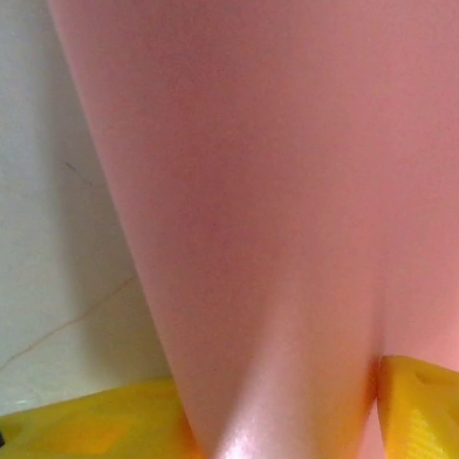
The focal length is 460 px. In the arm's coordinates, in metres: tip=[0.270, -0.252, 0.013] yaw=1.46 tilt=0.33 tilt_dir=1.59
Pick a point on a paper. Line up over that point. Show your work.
Paper: at (313, 139)
Spot straight below the gripper: (285, 380)
Error right in the picture ≈ 0.002 m
Error up in the picture ≈ 0.051 m
Picture right, in the arm's axes = (cos(yaw), sin(yaw)) = (cos(1.46), sin(1.46)) = (0.111, 0.994)
Picture up, in the arm's axes = (-sin(yaw), cos(yaw)) = (-0.994, 0.111)
Move = error right * picture right + error up * picture up = 0.002 * (0.111, 0.994) + 0.051 * (-0.994, 0.111) = (-0.050, 0.008) m
New position = tip + move = (0.270, -0.252) + (-0.050, 0.008) = (0.220, -0.244) m
Length of the move = sqrt((-0.050)^2 + 0.008^2) = 0.051 m
Lined up before the move (within 0.02 m)? 0.051 >= 0.02, so no
